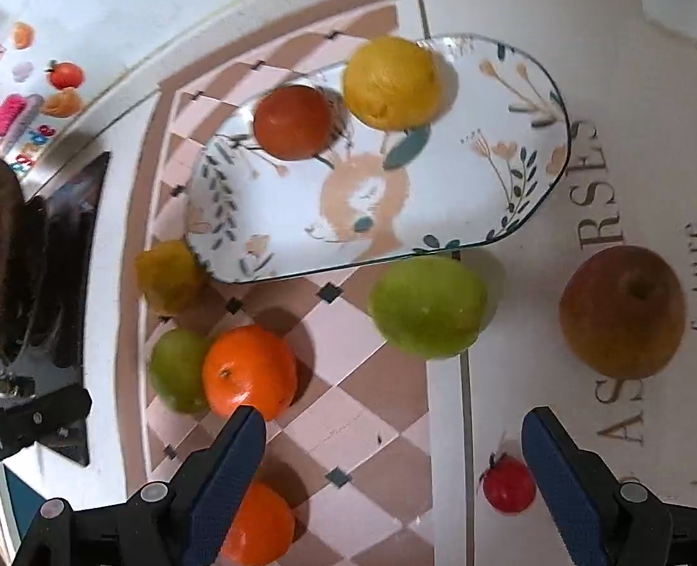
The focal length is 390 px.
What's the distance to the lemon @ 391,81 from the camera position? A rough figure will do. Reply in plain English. 20 centimetres, roughly.
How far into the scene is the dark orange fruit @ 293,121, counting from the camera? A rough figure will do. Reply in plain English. I'd say 23 centimetres.
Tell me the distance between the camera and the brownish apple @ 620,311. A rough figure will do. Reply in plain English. Roughly 14 centimetres.
